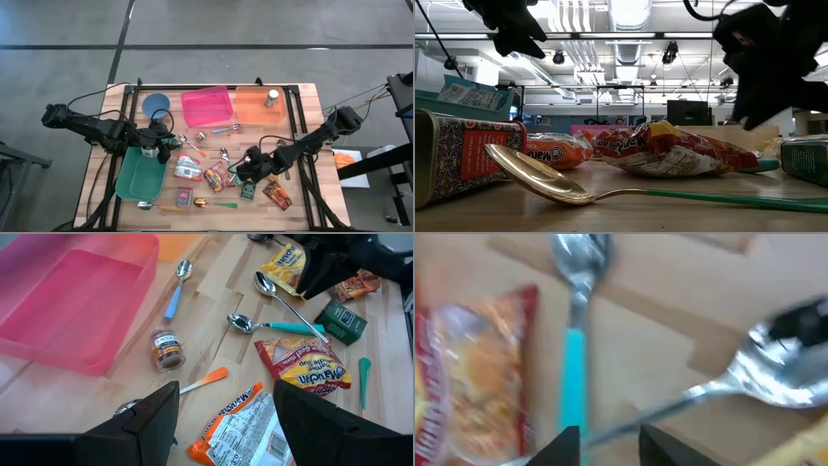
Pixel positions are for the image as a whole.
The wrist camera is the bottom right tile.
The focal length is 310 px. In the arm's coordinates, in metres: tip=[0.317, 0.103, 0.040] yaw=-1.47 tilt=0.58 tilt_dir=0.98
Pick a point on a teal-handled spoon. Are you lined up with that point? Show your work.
Teal-handled spoon: at (572, 365)
Spot straight below the gripper: (652, 426)
Offset right in the image ≈ -0.040 m
Offset up in the image ≈ 0.032 m
Image right, in the arm's axes = (cos(yaw), sin(yaw)) = (cos(-1.47), sin(-1.47)) = (0.101, -0.995)
Image up, in the arm's axes = (-sin(yaw), cos(yaw)) = (0.995, 0.101)
Move = offset right × image right + offset up × image up = -0.040 × (0.101, -0.995) + 0.032 × (0.995, 0.101) = (0.028, 0.043) m
Target = tip + move = (0.317, 0.103) + (0.028, 0.043) = (0.345, 0.146) m
Distance to move = √(0.028² + 0.043²) = 0.051 m
Lined up (within 0.02 m)? 0.051 ≥ 0.02, so no
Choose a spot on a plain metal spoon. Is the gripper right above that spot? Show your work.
Plain metal spoon: at (795, 365)
Spot straight below the gripper: (652, 426)
Offset right in the image ≈ 0.060 m
Offset up in the image ≈ 0.029 m
Image right, in the arm's axes = (cos(yaw), sin(yaw)) = (cos(-1.47), sin(-1.47)) = (0.101, -0.995)
Image up, in the arm's axes = (-sin(yaw), cos(yaw)) = (0.995, 0.101)
Move = offset right × image right + offset up × image up = 0.060 × (0.101, -0.995) + 0.029 × (0.995, 0.101) = (0.035, -0.057) m
Target = tip + move = (0.317, 0.103) + (0.035, -0.057) = (0.352, 0.046) m
Distance to move = √(0.035² + (-0.057)²) = 0.067 m
Lined up (within 0.02 m)? 0.067 ≥ 0.02, so no
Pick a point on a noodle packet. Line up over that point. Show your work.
Noodle packet: at (450, 392)
Spot straight below the gripper: (652, 426)
Offset right in the image ≈ -0.098 m
Offset up in the image ≈ 0.017 m
Image right, in the arm's axes = (cos(yaw), sin(yaw)) = (cos(-1.47), sin(-1.47)) = (0.101, -0.995)
Image up, in the arm's axes = (-sin(yaw), cos(yaw)) = (0.995, 0.101)
Move = offset right × image right + offset up × image up = -0.098 × (0.101, -0.995) + 0.017 × (0.995, 0.101) = (0.007, 0.099) m
Target = tip + move = (0.317, 0.103) + (0.007, 0.099) = (0.324, 0.202) m
Distance to move = √(0.007² + 0.099²) = 0.099 m
Lined up to begin with (within 0.02 m)? 0.099 ≥ 0.02, so no
